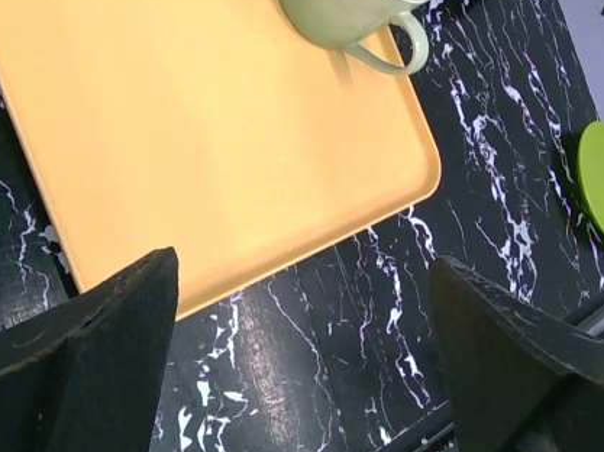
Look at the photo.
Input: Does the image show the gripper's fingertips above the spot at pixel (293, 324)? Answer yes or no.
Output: Yes.
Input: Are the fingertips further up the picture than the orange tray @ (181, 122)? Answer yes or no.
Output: No.
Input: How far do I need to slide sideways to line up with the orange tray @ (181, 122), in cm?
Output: Best guess: 8.1 centimetres left.
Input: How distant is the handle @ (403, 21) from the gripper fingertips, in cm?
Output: 28.0 centimetres, roughly.
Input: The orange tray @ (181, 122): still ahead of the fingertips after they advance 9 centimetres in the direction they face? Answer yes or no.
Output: Yes.
